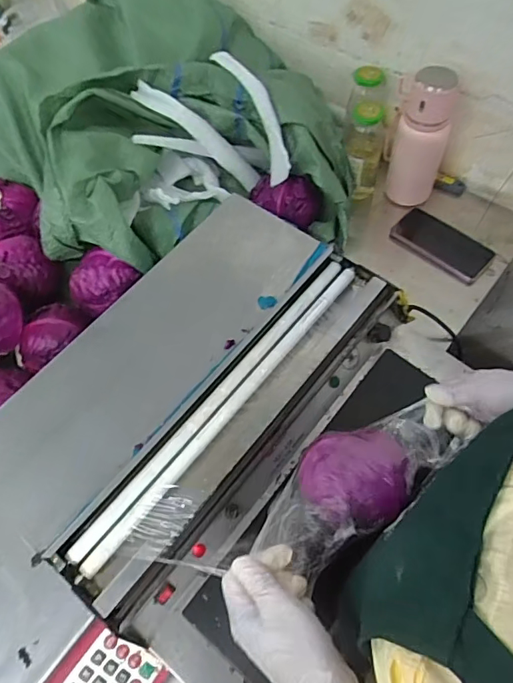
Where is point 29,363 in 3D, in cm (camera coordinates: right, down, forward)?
(-31.1, 3.0, 66.4)

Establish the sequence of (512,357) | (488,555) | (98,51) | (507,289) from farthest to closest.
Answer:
(512,357) > (507,289) > (98,51) > (488,555)

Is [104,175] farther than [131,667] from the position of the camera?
Yes

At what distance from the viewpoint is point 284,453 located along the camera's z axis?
560 mm

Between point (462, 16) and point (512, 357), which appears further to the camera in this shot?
point (512, 357)

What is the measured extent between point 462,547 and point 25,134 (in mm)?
869

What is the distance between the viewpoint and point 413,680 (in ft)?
0.847

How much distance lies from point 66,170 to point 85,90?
120 millimetres

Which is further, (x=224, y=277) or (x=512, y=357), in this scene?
(x=512, y=357)

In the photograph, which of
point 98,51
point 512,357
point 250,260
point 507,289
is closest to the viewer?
point 250,260

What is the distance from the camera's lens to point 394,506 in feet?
1.477

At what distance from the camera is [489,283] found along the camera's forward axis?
758mm

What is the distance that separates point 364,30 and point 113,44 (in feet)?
1.381

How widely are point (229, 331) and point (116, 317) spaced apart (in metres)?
0.137

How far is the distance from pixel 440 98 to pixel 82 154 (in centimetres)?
49.5

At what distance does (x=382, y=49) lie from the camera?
72.4 centimetres

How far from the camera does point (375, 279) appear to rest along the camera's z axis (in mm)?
595

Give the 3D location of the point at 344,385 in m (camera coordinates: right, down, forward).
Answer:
(0.107, 0.053, 0.593)

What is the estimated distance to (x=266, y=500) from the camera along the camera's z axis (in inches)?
21.17

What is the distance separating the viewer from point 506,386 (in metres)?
0.461

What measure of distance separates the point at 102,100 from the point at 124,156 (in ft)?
0.256

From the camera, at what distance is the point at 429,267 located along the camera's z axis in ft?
2.517

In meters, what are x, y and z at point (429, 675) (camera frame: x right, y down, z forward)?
(0.090, 0.174, 0.252)
